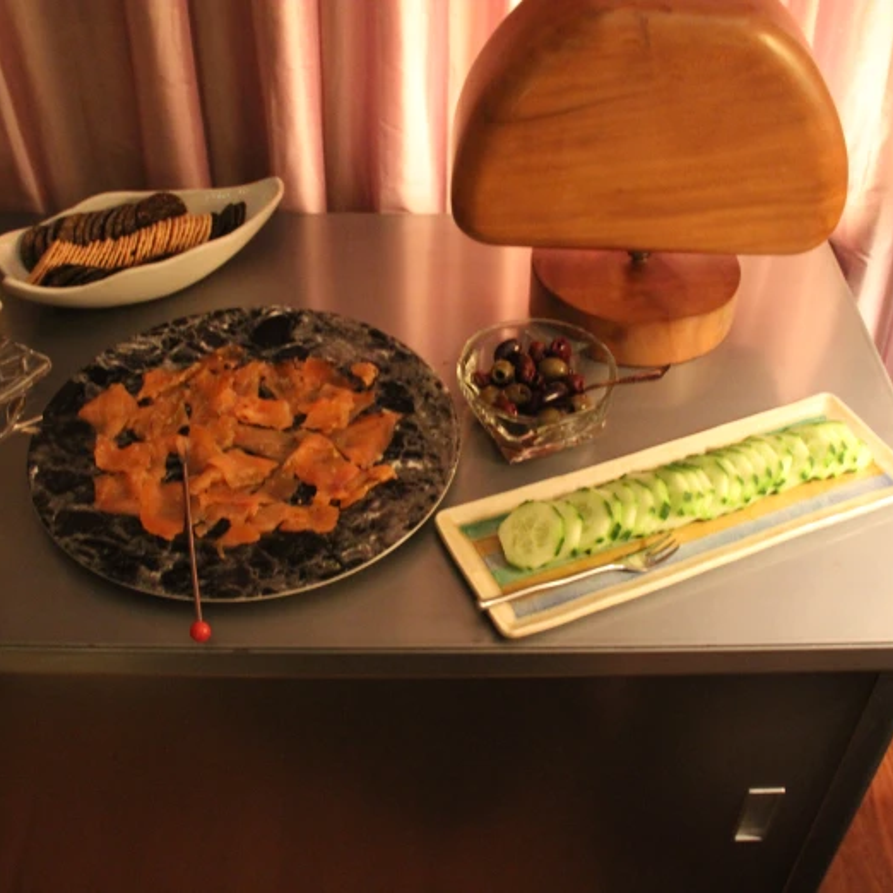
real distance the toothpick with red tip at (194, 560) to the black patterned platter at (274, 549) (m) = 0.06
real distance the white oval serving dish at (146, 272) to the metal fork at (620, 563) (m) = 0.47
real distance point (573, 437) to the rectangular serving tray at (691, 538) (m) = 0.13
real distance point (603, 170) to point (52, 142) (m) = 0.58
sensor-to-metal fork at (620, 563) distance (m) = 1.18
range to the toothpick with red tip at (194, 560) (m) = 1.15
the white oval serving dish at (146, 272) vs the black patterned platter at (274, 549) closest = black patterned platter
